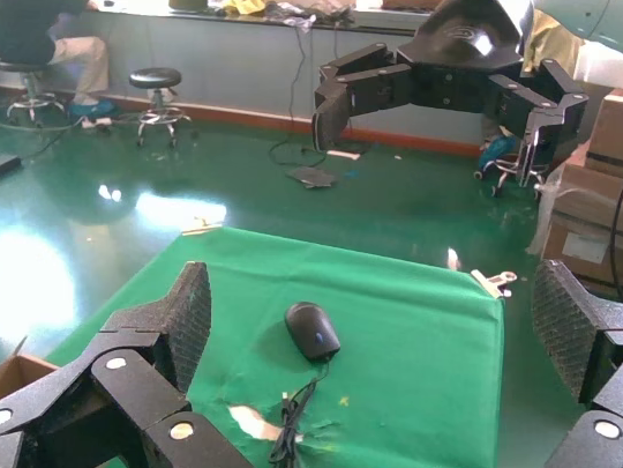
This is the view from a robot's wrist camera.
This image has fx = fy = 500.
What distance separates the mouse at (313, 329) from the point at (27, 325) in centimetres? Number only.
165

is the point at (13, 254) nearer to camera compared to the mouse at (313, 329)
no

Is it the point at (483, 448) or the point at (125, 147) that's farther from the camera?
point at (125, 147)

Estimate the camera's range to the point at (27, 325). Answer in centimetres. Number only.
193

The point at (314, 380): less than 32cm from camera?
no

From where this photo was taken, how far away is the point at (444, 161) in centimetres? Number only.
339

Estimate the distance from the camera to the point at (76, 46). Answer in centimetres. Number only.
376

